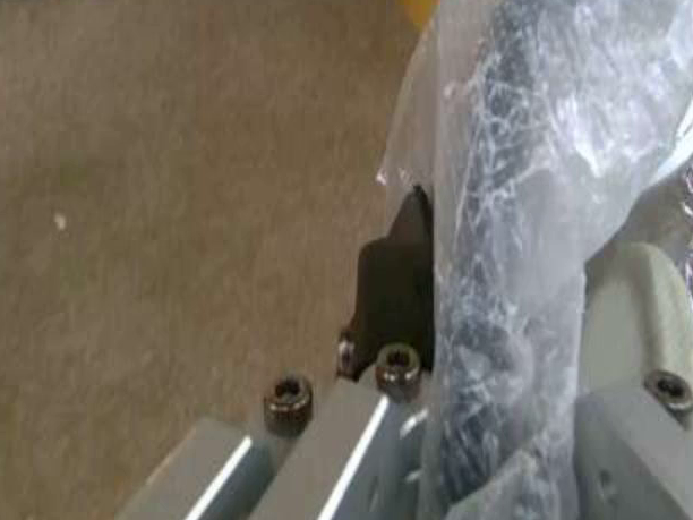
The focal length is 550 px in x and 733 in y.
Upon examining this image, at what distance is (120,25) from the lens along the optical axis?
71.8 cm

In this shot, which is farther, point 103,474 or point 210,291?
point 210,291

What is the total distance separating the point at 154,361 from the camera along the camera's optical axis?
1.562ft

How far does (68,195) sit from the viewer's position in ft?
1.864

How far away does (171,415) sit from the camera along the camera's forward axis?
0.453 meters

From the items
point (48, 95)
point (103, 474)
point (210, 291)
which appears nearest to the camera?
point (103, 474)

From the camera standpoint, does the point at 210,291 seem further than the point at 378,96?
No

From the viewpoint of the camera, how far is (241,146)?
2.006 feet

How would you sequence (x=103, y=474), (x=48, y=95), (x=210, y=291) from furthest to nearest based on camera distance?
(x=48, y=95) → (x=210, y=291) → (x=103, y=474)

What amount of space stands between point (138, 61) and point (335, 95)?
241mm

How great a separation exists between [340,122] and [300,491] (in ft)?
1.894

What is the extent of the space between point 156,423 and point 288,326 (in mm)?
120

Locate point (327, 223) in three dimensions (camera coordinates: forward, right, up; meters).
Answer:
(0.557, -0.017, 0.028)

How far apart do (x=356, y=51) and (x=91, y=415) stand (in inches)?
17.43

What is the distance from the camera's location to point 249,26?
0.729 meters

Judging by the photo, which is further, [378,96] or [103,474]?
[378,96]

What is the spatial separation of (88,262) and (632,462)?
52.7 cm

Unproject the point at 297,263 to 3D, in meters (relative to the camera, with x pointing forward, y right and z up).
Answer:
(0.533, -0.045, -0.001)

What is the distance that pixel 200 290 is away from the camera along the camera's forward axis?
20.22 inches

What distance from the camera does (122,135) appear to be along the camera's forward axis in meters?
0.618

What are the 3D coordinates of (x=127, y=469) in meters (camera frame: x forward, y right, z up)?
(0.429, -0.161, -0.116)

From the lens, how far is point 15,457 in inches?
17.01

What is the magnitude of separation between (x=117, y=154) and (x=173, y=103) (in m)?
0.081
